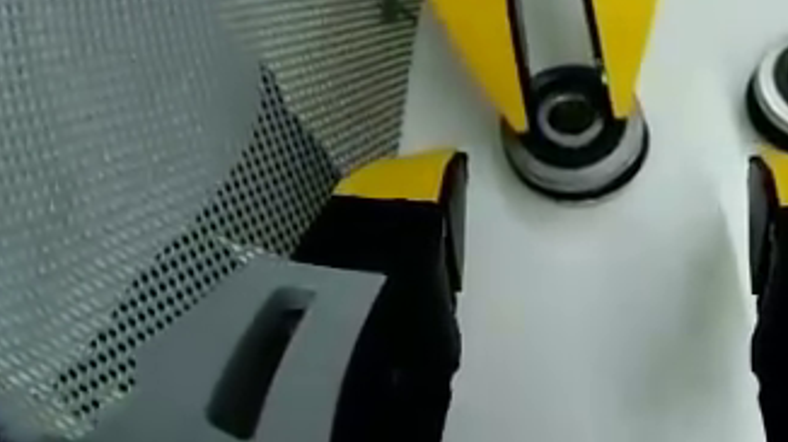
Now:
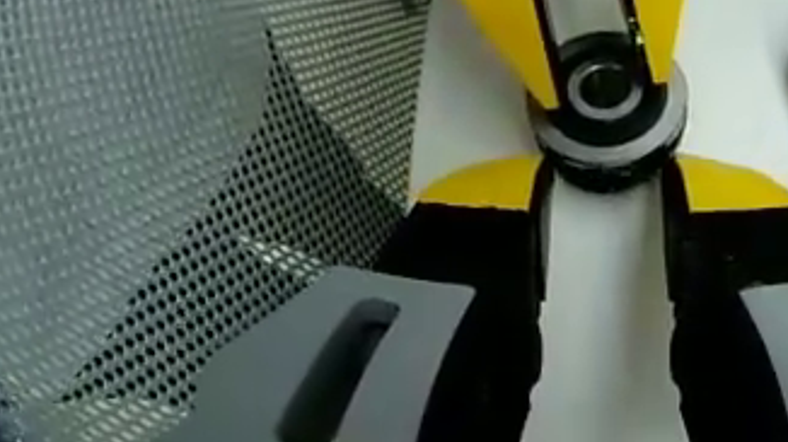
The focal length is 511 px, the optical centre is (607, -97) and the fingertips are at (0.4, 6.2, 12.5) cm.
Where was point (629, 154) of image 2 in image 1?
[591, 177]
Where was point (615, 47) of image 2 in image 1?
[582, 79]
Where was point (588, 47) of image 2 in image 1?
[558, 78]
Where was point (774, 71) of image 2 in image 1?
[729, 105]
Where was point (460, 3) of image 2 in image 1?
[446, 37]
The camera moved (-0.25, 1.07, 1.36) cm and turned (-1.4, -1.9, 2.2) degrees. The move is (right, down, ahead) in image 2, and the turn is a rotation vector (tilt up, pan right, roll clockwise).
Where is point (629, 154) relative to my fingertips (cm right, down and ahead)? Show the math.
Match in image 1: (591, 177)
Lens distortion: too large to triangulate
Estimated depth: about 11.1 cm
Right of the camera: about 0.5 cm
Down from the camera: about 6.0 cm
Offset = (right, down, depth) - fingertips = (0.5, 6.0, 11.1) - (0.4, 6.2, 12.5) = (0.1, -0.2, -1.4) cm
Would the fingertips close on that exact spot? yes
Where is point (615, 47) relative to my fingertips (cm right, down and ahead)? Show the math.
Match in image 1: (582, 79)
Lens distortion: too large to triangulate
Estimated depth: about 13.5 cm
Right of the camera = (x - centre x) * depth / focal length = (615 - 607) * 13.5 / 511 = 0.2 cm
Down from the camera = (y - centre y) * depth / focal length = (47 - (-97)) * 13.5 / 511 = 3.8 cm
Offset = (right, down, depth) - fingertips = (0.2, 3.8, 13.5) - (0.4, 6.2, 12.5) = (-0.2, -2.4, 1.0) cm
Would the fingertips close on that exact spot? no
